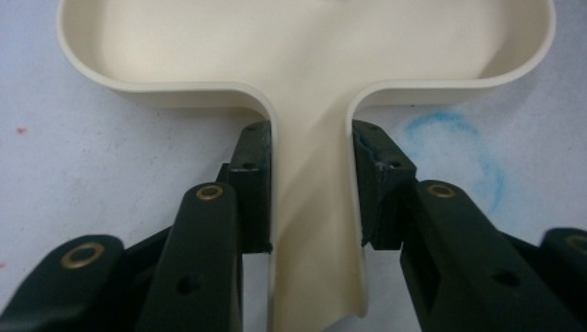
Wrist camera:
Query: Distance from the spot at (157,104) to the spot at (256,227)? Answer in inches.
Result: Roughly 2.3 inches in a straight line.
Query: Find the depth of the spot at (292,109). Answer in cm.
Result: It's about 11.0 centimetres away.
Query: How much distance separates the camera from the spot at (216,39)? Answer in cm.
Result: Close to 11.9 centimetres.
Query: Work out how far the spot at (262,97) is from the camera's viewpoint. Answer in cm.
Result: Estimated at 9.0 centimetres.
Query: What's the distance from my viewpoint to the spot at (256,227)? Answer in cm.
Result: Depth: 7.2 centimetres.
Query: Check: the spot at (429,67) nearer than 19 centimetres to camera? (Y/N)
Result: Y
